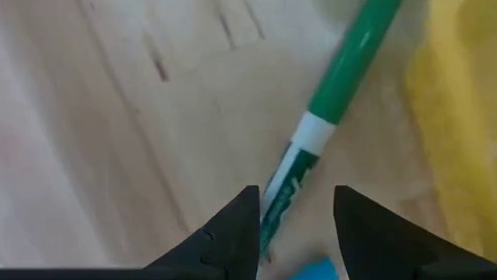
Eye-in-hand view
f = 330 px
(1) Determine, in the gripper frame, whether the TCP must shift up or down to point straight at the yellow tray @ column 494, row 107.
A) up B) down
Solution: A
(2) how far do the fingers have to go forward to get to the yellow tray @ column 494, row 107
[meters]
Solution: 0.010 meters
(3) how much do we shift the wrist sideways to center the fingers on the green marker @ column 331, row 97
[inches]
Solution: Right: 0.4 inches
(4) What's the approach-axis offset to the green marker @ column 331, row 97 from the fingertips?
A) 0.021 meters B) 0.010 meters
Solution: B
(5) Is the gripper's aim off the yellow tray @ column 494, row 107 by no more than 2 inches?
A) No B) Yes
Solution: A
